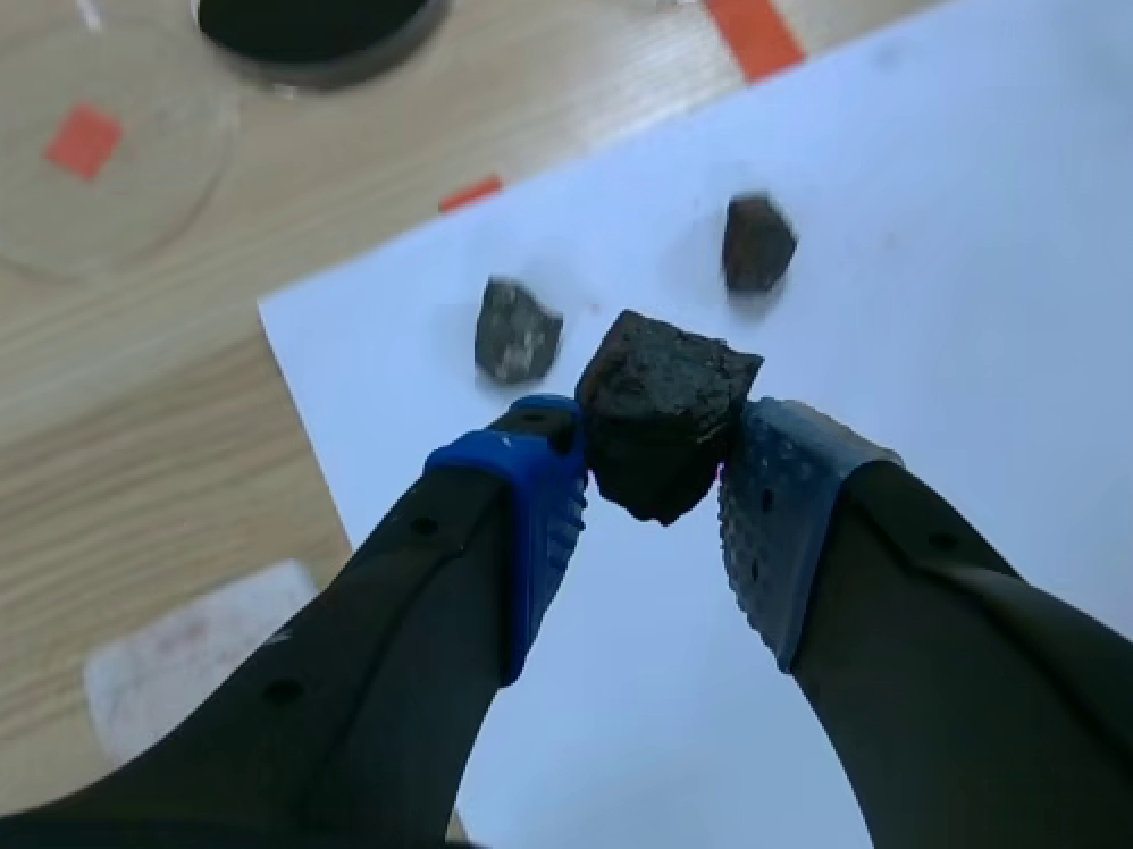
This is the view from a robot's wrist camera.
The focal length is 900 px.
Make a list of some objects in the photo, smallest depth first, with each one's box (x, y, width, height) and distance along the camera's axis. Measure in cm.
1. blue object: [720, 400, 181, 274], 11.2 cm
2. blue object: [425, 395, 163, 288], 11.5 cm
3. white eraser: [84, 561, 232, 204], 22.0 cm
4. orange tape: [45, 104, 78, 78], 27.0 cm

